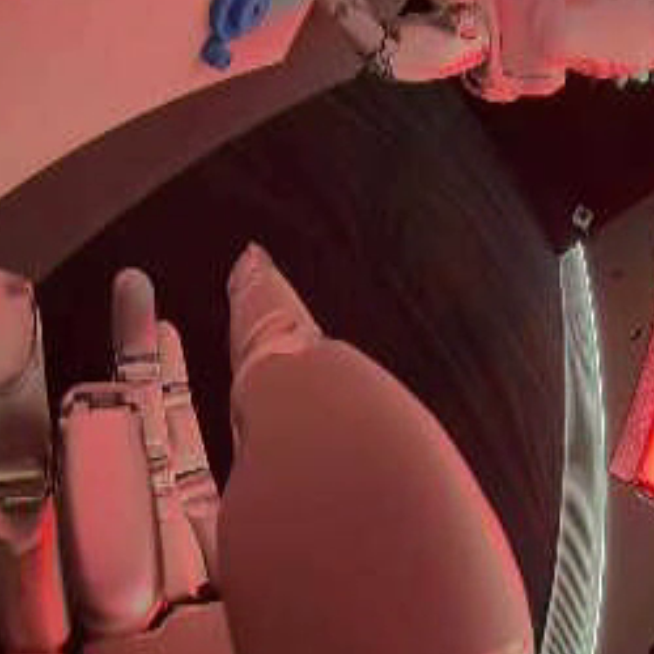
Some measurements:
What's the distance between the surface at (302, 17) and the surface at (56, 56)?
29.4cm
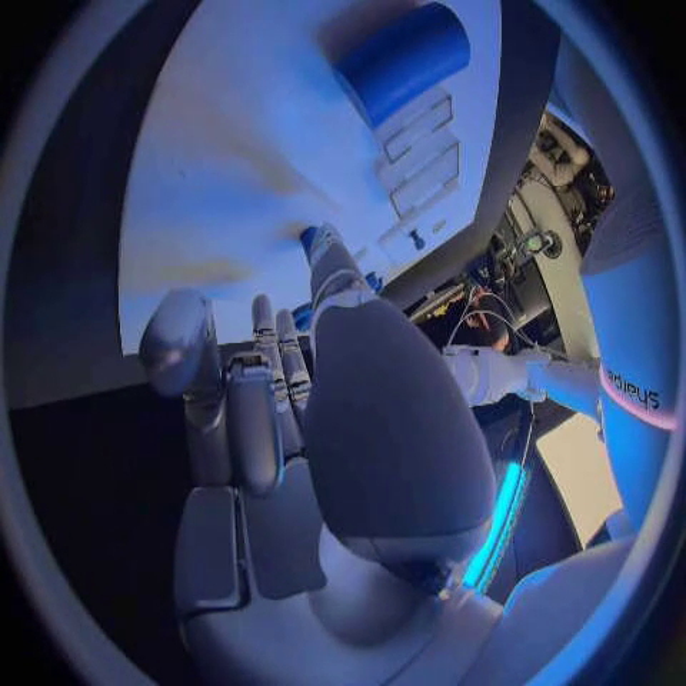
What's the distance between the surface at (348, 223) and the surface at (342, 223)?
0.7cm
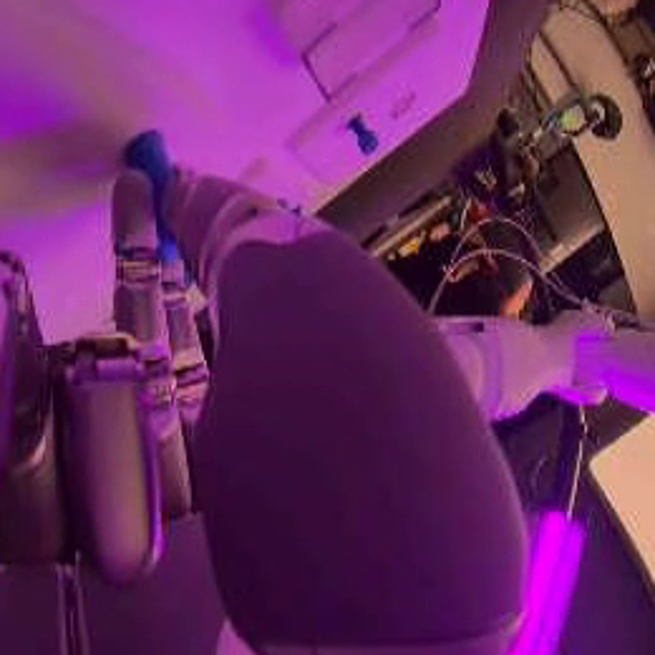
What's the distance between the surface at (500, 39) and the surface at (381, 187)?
21.9cm
